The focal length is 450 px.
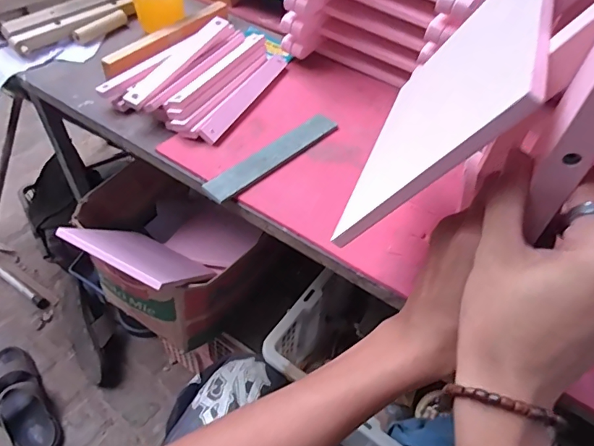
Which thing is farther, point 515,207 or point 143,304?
point 143,304

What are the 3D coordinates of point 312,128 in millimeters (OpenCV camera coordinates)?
(16, -104, 493)

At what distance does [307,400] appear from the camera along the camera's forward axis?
0.281 metres

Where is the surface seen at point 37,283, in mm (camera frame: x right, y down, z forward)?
(-685, 159, 1158)

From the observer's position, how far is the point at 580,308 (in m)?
0.203

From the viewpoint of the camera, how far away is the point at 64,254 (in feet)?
3.391

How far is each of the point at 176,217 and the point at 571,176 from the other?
70.7cm

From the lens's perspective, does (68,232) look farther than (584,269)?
Yes

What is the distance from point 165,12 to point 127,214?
0.322 meters

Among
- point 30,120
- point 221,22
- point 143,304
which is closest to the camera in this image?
point 221,22

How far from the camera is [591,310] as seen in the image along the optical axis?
0.663 feet

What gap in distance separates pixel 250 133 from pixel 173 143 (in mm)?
86

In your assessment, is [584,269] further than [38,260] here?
No

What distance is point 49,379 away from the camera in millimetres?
988

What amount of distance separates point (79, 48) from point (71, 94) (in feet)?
0.320

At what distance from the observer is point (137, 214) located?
0.763m

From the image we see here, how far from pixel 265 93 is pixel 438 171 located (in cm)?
34.7

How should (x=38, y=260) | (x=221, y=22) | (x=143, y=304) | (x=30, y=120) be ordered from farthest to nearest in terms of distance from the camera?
(x=30, y=120) → (x=38, y=260) → (x=143, y=304) → (x=221, y=22)

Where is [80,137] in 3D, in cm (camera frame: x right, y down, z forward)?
(-69.2, -27.4, 140.6)

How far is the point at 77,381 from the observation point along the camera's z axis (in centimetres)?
100.2

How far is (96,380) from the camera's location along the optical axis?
37.94 inches

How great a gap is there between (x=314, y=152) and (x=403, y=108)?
0.356ft

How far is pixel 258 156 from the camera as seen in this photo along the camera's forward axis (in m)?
0.470
